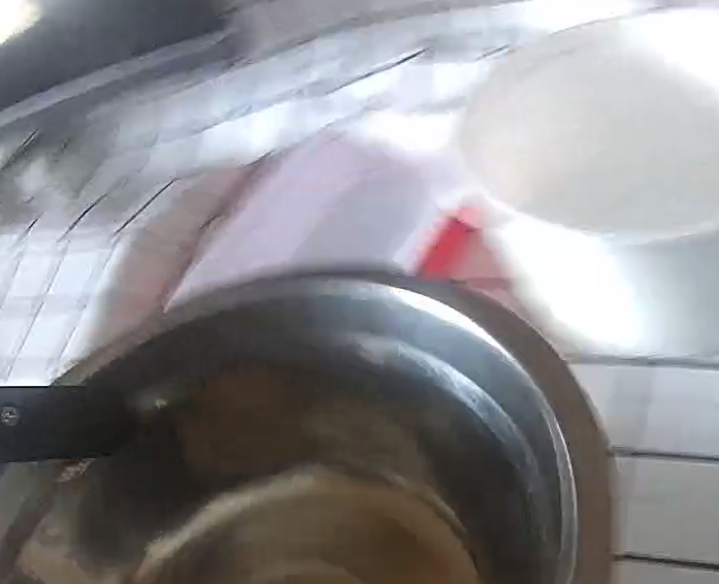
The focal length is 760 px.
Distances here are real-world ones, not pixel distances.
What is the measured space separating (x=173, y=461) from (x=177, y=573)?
0.025 m

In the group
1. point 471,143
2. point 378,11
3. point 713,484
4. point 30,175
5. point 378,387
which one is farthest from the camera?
point 30,175

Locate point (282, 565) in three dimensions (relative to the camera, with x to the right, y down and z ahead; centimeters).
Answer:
(-1.7, 5.7, 15.5)

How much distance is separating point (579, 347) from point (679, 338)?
0.140 ft

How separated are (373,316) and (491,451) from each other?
3.6 cm

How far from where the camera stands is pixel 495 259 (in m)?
0.340

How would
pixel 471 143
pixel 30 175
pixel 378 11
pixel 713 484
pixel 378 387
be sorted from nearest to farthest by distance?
pixel 378 387, pixel 713 484, pixel 471 143, pixel 378 11, pixel 30 175

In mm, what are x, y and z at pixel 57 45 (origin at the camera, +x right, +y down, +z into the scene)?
(-194, -164, 455)

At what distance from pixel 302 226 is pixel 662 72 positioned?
0.654 feet

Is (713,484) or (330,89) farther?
(330,89)

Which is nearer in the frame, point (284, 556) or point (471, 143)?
point (284, 556)

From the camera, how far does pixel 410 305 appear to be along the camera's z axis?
14.6cm

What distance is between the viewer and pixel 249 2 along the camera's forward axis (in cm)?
47.0

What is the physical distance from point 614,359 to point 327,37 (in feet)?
0.941

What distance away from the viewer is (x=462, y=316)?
140 millimetres

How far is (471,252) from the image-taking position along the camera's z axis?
0.349 meters

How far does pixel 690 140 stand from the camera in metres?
0.295

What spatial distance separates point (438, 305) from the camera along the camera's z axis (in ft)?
0.470

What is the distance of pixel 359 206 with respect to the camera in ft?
1.338

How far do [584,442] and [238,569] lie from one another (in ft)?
0.270

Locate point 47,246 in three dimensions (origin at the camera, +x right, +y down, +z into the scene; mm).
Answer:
(-186, -33, 438)

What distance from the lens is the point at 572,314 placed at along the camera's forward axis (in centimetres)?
27.5

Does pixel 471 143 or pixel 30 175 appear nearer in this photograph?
pixel 471 143
